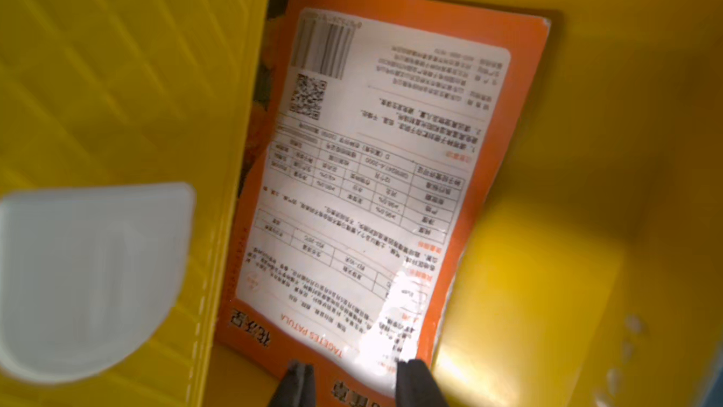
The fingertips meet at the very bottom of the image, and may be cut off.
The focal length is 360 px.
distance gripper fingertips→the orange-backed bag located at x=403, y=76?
9.9 cm
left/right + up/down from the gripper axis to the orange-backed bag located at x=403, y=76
right: 1.6 cm and up: 6.1 cm
